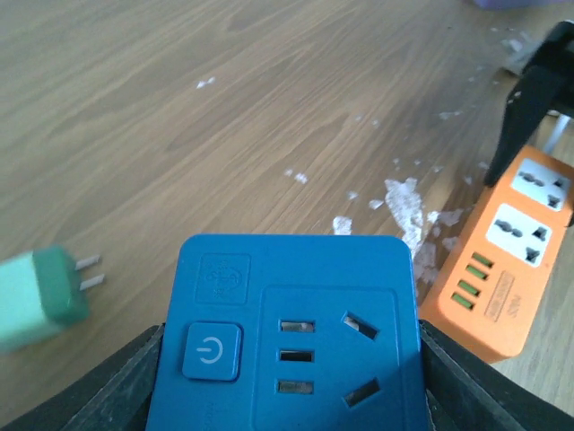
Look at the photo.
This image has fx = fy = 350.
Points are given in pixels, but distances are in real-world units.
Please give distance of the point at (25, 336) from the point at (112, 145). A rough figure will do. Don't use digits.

Fourteen centimetres

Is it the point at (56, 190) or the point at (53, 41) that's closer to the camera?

The point at (56, 190)

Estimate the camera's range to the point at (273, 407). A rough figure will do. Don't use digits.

Seven centimetres

